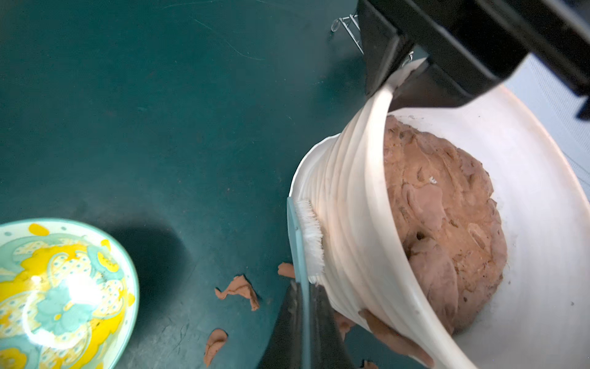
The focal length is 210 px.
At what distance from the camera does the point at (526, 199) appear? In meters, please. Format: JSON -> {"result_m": 0.192}
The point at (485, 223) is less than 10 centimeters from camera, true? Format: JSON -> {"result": false}
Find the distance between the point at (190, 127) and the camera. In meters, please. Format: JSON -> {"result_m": 0.255}
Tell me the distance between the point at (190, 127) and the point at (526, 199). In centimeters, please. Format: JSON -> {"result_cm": 35.9}
